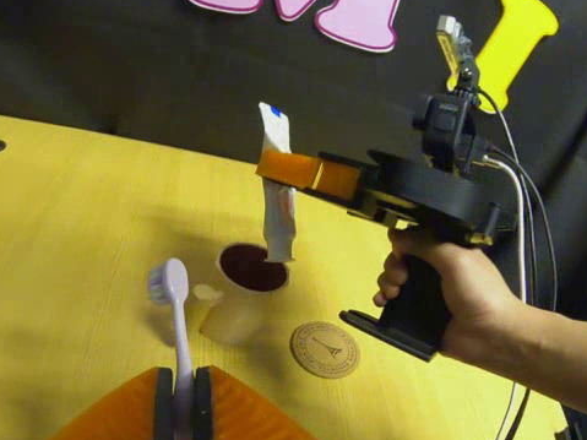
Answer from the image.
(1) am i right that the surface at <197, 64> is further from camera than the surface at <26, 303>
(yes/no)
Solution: Yes.
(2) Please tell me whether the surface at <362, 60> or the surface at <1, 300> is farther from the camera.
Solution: The surface at <362, 60>.
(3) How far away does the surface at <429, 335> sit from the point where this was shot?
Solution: 0.266 meters.
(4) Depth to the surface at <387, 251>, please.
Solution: 0.675 meters.
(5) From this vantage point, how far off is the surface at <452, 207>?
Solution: 0.225 meters.
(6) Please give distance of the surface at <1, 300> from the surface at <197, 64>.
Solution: 0.497 meters.
